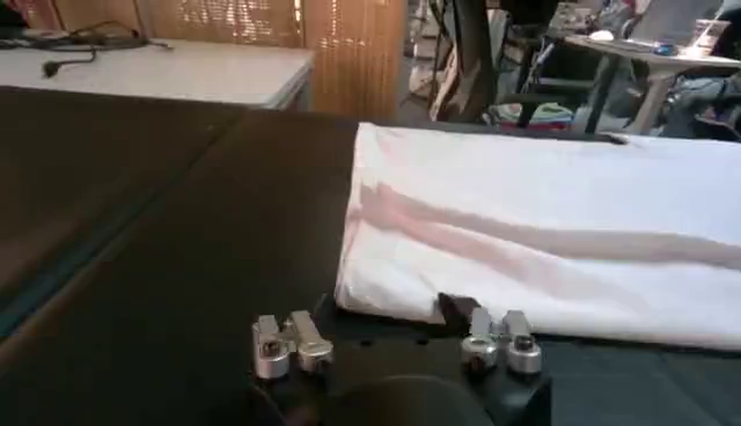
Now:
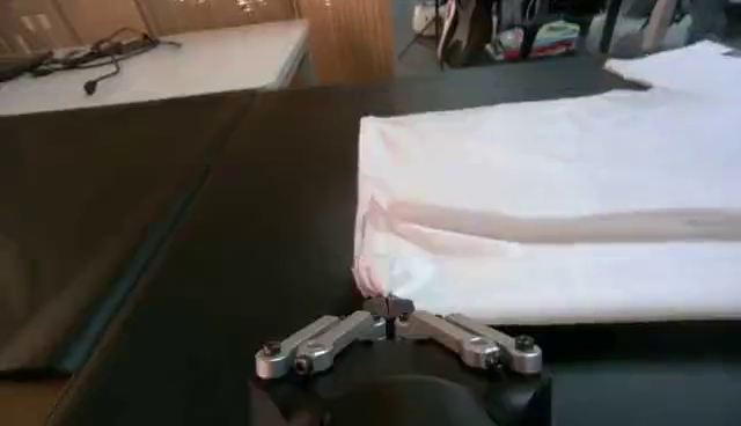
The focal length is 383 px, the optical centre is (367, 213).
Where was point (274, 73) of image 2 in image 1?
[271, 93]
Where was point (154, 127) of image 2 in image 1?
[115, 124]
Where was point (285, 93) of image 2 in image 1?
[281, 113]
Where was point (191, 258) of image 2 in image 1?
[110, 309]
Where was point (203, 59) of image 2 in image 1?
[194, 66]
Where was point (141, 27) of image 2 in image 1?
[133, 25]
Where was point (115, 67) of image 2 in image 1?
[91, 56]
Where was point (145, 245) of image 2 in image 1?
[45, 277]
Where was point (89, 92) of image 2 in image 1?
[50, 73]
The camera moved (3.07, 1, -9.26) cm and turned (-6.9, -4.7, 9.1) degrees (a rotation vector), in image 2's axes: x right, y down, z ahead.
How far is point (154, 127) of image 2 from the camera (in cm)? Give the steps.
In image 1: (115, 124)
Lens distortion: small
With the camera's turn undone = (115, 124) rotated by (6.9, 4.7, -9.1) degrees = (137, 118)
Disparity in x = 137 − 154 = -17 px
Pixels from centre = 137 − 367 = -230 px
Depth = (focal length × move right − pixels from centre × move ahead) / disparity = (383 × 3.07 − (-230) × (-9.26)) / (-17) = (1175.81 − 2129.8) / (-17) = -953.99 / (-17) = 56.1 cm
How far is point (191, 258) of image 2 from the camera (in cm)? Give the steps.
In image 1: (110, 309)
Lens distortion: small
With the camera's turn undone = (110, 309) rotated by (6.9, 4.7, -9.1) degrees = (173, 292)
Disparity in y = 292 − 258 = 34 px
Pixels from centre = 292 − 213 = 79 px
Depth = (focal length × move down − pixels from centre × move ahead) / disparity = (383 × 1 − 79 × (-9.26)) / 34 = (383 − (-731.54)) / 34 = 1114.54 / 34 = 32.8 cm
